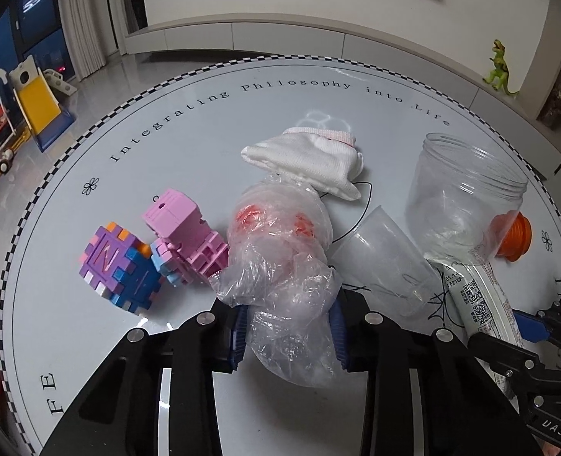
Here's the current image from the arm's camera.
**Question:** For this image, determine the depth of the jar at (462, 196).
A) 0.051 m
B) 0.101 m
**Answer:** B

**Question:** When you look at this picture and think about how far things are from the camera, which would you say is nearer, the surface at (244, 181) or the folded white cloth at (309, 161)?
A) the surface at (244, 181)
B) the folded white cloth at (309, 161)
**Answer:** B

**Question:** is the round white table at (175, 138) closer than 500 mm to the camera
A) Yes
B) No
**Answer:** A

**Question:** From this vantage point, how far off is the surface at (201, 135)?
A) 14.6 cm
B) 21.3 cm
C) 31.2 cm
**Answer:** B

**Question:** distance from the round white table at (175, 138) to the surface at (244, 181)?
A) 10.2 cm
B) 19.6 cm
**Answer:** A

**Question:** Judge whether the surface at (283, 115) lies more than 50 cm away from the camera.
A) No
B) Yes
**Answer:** A

